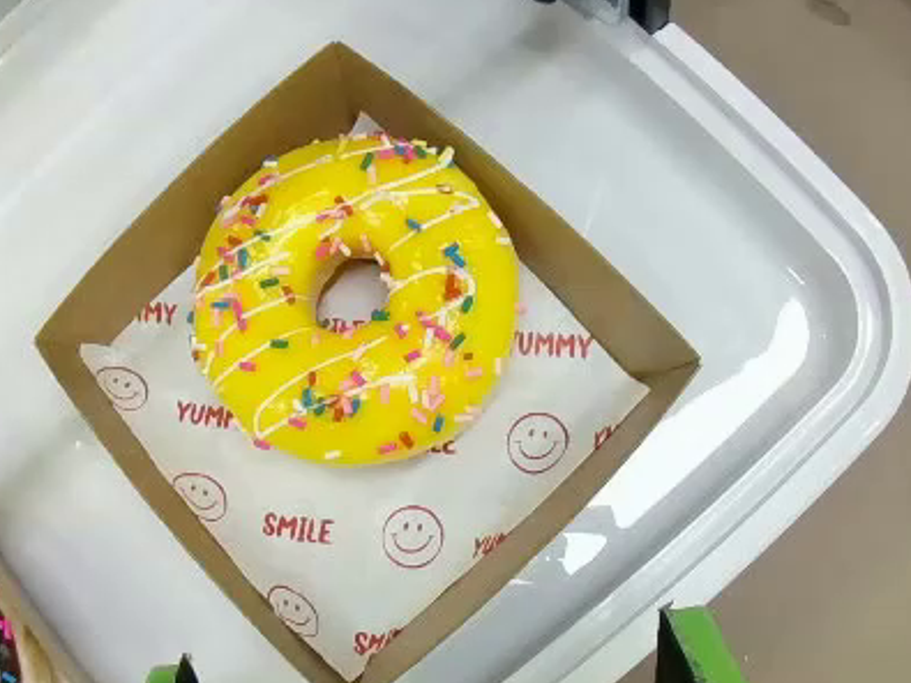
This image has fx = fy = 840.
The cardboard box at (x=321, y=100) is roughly 0.15 metres across.
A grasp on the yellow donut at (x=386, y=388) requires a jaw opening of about 0.09 metres.
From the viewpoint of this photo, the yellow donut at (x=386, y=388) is 0.21 metres away.
